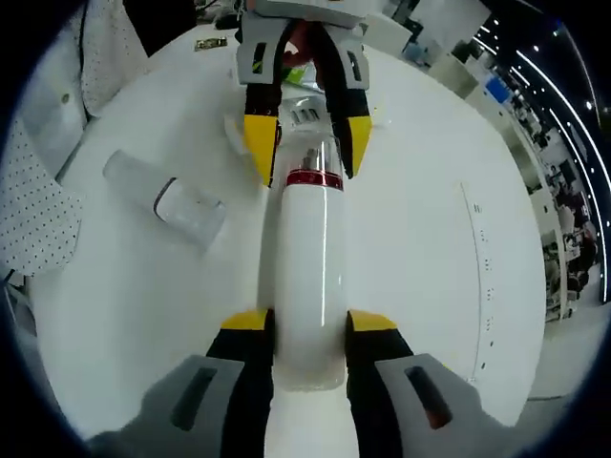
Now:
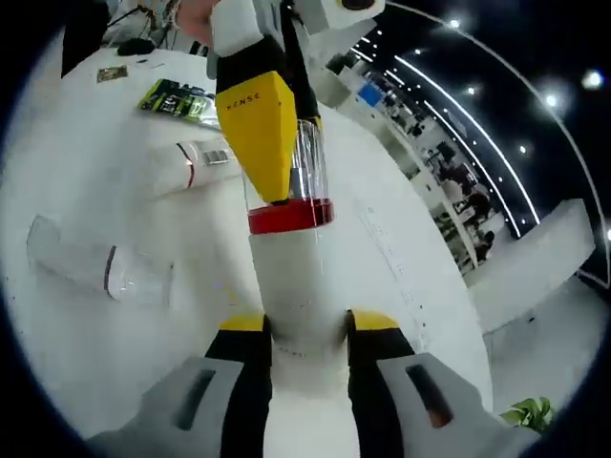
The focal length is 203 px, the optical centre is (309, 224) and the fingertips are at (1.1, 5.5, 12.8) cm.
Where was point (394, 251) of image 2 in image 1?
[491, 267]
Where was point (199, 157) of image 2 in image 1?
[288, 116]
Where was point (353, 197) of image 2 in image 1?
[464, 190]
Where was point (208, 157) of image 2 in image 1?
[297, 116]
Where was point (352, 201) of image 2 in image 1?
[460, 193]
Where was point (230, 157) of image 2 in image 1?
[320, 117]
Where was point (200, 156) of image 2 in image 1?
[289, 114]
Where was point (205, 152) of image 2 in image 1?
[293, 110]
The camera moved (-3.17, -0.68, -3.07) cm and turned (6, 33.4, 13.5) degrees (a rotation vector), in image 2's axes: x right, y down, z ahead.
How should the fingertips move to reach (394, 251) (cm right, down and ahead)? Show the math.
In image 1: (491, 267)
Lens distortion: too large to triangulate
Depth by eye ≈ 34.8 cm
Right of the camera ≈ 15.7 cm
Down from the camera ≈ 4.9 cm
From the fingertips = (right, down, depth) − fingertips = (15.7, 4.9, 34.8) − (1.1, 5.5, 12.8) = (14.6, -0.6, 22.0) cm
If I closed now, would that point be between the fingertips? no
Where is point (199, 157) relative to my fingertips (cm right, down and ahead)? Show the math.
In image 1: (288, 116)
Lens distortion: too large to triangulate
Depth by eye ≈ 14.8 cm
Right of the camera ≈ -9.4 cm
Down from the camera ≈ -5.7 cm
From the fingertips = (right, down, depth) − fingertips = (-9.4, -5.7, 14.8) − (1.1, 5.5, 12.8) = (-10.5, -11.2, 2.0) cm
If I closed now, would that point be between the fingertips? no
